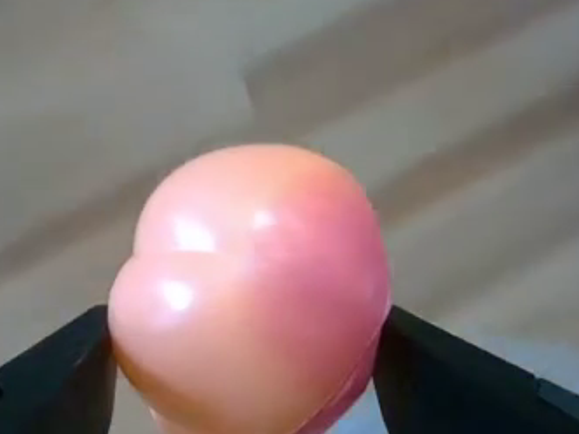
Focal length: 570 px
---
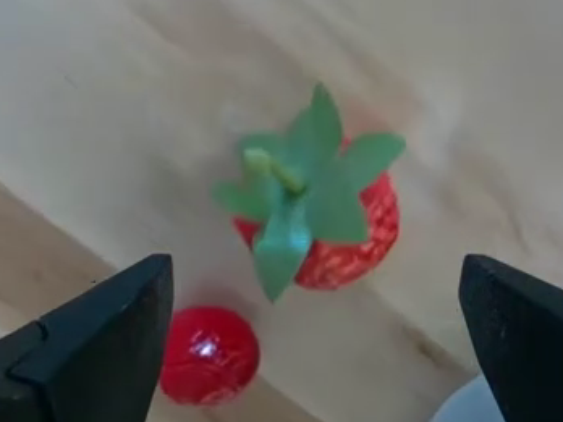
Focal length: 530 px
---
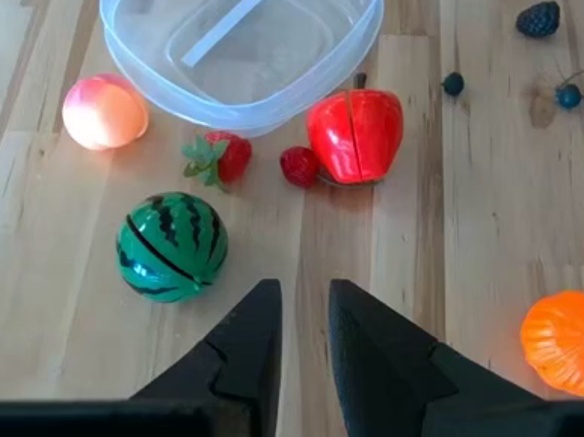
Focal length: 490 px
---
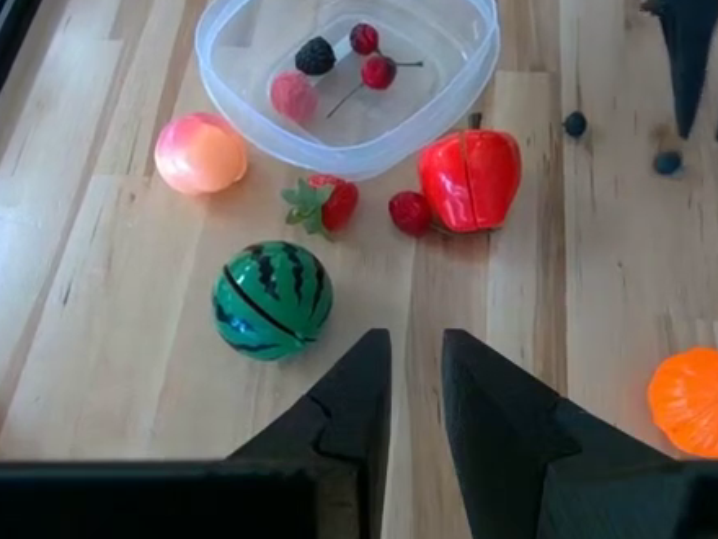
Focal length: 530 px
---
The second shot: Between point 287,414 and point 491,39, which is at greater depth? point 287,414
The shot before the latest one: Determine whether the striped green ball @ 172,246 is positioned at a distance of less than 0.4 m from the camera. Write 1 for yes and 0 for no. 1
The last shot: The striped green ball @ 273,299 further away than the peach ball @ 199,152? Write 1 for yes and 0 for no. 0
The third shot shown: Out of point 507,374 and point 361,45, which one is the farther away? point 361,45
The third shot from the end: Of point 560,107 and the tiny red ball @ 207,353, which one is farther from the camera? the tiny red ball @ 207,353
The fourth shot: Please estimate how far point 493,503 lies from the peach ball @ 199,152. 0.282 m
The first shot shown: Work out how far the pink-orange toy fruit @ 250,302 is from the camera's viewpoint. 0.083 m
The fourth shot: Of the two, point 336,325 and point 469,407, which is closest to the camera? point 469,407
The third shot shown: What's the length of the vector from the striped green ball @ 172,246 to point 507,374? 0.195 m
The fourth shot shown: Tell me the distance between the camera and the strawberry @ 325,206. 0.306 m
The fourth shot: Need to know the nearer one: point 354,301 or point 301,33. point 354,301
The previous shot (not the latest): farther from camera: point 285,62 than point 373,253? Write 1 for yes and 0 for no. 1
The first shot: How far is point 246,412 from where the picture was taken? 0.084 m
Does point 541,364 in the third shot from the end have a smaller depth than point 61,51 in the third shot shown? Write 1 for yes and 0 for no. 1
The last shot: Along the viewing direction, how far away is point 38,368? 0.314 m
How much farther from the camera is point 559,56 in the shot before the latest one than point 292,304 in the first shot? 0.263 m
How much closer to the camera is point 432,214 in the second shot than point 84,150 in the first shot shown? 0.037 m
